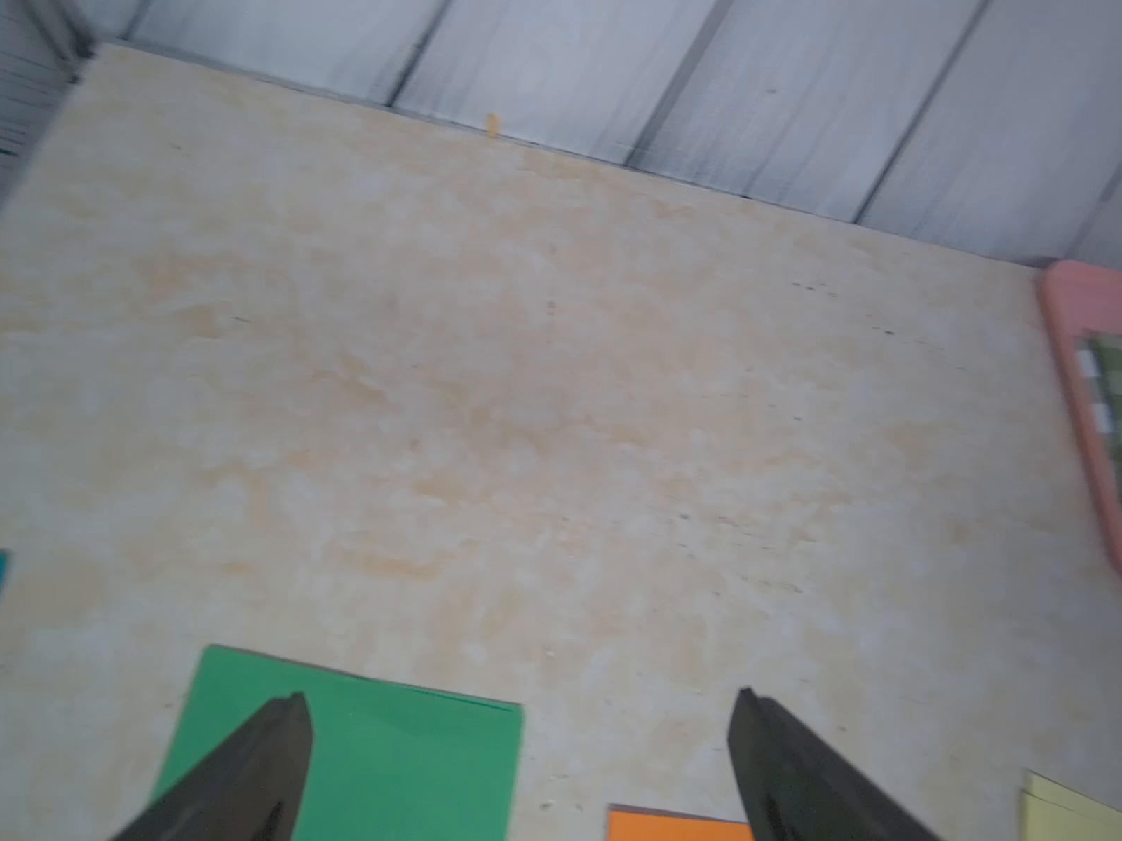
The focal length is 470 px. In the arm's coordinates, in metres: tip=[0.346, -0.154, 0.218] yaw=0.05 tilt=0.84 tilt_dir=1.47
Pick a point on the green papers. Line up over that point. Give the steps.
Green papers: pixel (400, 765)
Spot straight below the gripper: (449, 657)
Gap right in the picture ≈ -0.025 m
Gap up in the picture ≈ -0.052 m
Picture right, in the arm's axes = (cos(yaw), sin(yaw)) = (cos(0.05), sin(0.05)) = (0.999, 0.050)
Picture up, in the arm's axes = (-sin(yaw), cos(yaw)) = (-0.050, 0.999)
Move = gap right · picture right + gap up · picture up = -0.025 · (0.999, 0.050) + (-0.052) · (-0.050, 0.999) = (-0.022, -0.053) m
Target = tip + move = (0.346, -0.154) + (-0.022, -0.053) = (0.324, -0.207) m
Length of the move = √((-0.022)² + (-0.053)²) = 0.057 m
Lined up to begin with (within 0.02 m)? 0.057 ≥ 0.02, so no
